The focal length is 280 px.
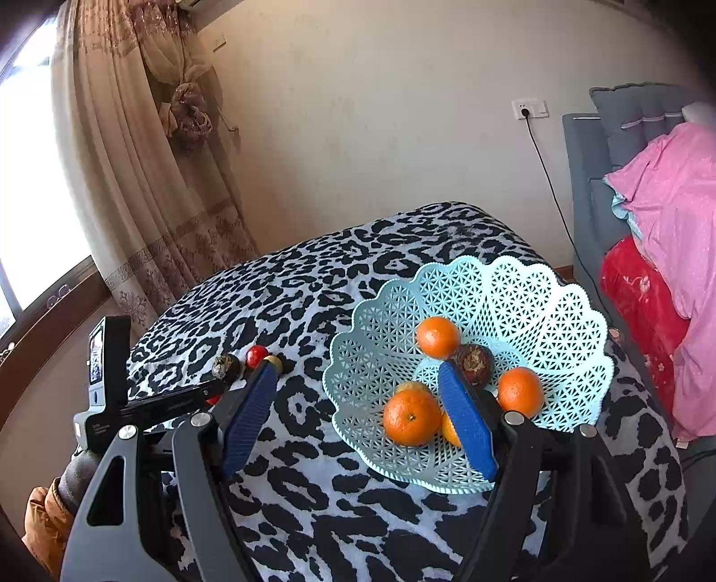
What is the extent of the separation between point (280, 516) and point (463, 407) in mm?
174

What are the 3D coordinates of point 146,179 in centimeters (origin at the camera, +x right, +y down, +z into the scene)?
(-82.6, -45.3, 79.1)

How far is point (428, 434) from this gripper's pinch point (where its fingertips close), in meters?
0.08

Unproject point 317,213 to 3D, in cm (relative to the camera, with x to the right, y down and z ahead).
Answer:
(-18.3, -39.5, 131.1)

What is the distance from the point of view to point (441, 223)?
1.540 feet

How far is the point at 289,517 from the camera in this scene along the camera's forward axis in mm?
153

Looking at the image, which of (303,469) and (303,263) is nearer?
(303,469)

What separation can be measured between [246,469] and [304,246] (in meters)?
0.47

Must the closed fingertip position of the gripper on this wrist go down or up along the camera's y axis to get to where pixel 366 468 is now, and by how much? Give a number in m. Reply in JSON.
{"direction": "down", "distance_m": 0.094}

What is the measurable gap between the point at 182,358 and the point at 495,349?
45.1 cm

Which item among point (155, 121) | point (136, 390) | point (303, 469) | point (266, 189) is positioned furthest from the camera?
point (266, 189)

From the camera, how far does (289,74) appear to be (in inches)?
37.07

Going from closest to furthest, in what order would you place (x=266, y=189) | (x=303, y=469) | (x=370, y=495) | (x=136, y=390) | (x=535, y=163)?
(x=370, y=495), (x=303, y=469), (x=136, y=390), (x=535, y=163), (x=266, y=189)

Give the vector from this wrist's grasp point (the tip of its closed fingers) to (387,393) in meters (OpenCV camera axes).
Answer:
(0.026, 0.046, 0.089)

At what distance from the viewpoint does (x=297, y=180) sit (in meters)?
1.23

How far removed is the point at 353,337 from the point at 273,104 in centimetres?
128.4

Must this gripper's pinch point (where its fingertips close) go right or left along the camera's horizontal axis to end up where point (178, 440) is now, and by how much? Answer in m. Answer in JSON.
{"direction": "left", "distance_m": 0.054}

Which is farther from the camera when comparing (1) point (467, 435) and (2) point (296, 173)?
(2) point (296, 173)

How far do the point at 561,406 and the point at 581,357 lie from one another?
41 mm

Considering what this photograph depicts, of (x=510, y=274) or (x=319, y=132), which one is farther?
(x=319, y=132)

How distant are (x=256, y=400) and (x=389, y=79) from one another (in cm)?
126.7

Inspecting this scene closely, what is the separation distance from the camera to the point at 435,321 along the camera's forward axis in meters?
0.24

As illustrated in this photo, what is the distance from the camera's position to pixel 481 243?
36.9 centimetres

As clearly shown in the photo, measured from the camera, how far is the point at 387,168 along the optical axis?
113.3 centimetres

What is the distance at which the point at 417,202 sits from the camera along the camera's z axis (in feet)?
3.90

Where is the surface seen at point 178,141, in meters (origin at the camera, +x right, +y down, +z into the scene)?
(-0.827, -0.714, 0.949)

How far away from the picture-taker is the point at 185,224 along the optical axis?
1011 mm
